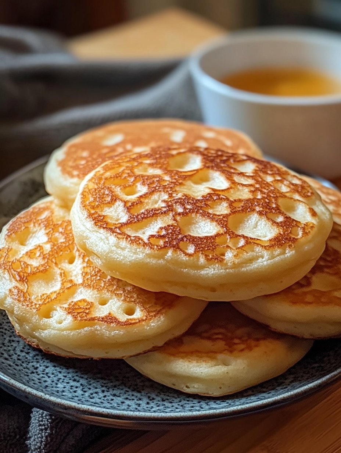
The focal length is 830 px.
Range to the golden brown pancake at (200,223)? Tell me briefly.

The golden brown pancake at (200,223) is at a depth of 31.6 centimeters.

